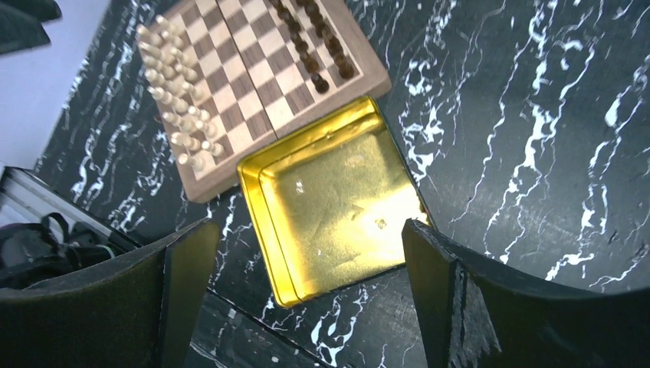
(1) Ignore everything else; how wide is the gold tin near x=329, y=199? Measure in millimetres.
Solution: 175mm
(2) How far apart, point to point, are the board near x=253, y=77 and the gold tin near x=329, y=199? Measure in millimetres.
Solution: 184mm
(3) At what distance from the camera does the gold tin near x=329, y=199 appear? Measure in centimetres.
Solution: 38.1cm
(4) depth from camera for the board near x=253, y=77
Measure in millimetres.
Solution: 417mm
